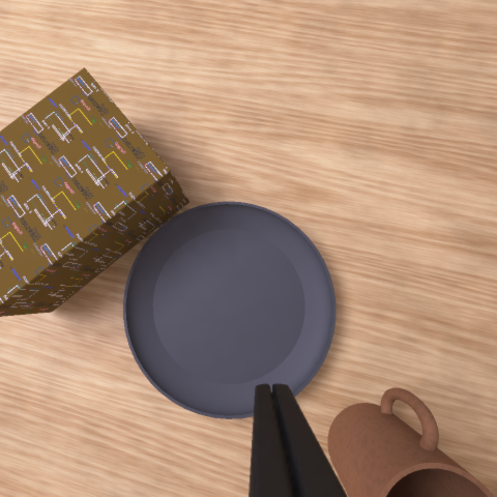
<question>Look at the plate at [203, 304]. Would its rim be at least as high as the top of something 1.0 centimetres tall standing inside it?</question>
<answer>yes</answer>
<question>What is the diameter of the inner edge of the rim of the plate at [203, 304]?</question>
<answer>22.2 centimetres</answer>
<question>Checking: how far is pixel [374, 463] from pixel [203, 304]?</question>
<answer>19.9 centimetres</answer>
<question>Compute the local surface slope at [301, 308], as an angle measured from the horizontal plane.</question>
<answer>3°</answer>
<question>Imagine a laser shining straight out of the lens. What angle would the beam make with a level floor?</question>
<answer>81°</answer>
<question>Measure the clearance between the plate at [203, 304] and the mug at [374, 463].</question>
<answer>4.8 centimetres</answer>
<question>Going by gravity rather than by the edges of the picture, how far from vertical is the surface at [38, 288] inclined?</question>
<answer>0°</answer>
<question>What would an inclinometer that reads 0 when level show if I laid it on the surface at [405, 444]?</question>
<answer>90°</answer>
